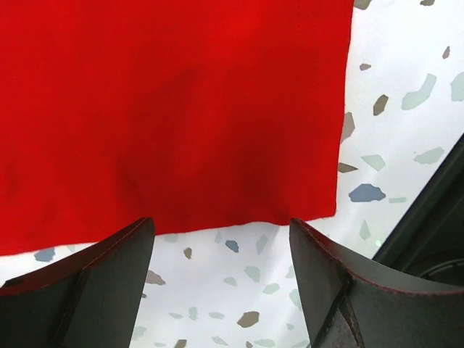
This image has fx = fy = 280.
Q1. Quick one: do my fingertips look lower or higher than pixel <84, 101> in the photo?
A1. Lower.

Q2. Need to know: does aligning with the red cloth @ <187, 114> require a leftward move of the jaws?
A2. Yes

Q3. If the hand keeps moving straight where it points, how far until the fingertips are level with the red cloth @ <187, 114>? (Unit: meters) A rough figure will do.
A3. Approx. 0.03 m.

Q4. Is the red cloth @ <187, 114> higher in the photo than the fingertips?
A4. Yes.

